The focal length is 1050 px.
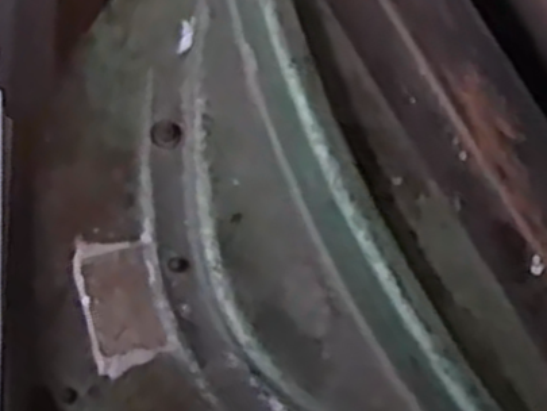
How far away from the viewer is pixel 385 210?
1.799 ft

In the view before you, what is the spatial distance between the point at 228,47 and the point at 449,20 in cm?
13.8

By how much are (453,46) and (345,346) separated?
0.167 metres

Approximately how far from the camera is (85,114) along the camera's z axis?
1.978ft

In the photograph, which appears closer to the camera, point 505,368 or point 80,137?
point 505,368

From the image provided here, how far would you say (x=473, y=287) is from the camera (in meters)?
0.544

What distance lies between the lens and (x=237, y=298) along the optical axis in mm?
578

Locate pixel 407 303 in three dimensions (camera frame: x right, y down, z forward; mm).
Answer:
(64, 48, 522)

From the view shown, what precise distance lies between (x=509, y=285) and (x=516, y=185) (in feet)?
0.163

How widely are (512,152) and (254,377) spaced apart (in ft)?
0.593

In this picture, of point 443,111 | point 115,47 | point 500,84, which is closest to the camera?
point 500,84

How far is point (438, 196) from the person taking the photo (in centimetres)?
55.0

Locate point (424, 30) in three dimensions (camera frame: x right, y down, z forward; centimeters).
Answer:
(7.3, -8.6, 53.8)

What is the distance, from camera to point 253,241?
0.581m

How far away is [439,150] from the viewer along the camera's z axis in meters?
0.551

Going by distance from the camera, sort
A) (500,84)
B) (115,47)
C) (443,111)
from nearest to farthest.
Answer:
(500,84) < (443,111) < (115,47)

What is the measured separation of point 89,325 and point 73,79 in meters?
0.143

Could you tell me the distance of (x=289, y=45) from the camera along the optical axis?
21.36 inches

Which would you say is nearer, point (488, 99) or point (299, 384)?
point (488, 99)

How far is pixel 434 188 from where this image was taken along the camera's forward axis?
1.805 feet

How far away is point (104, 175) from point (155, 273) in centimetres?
6.5

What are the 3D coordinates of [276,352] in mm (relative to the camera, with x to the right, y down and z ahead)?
(1, 79, 573)
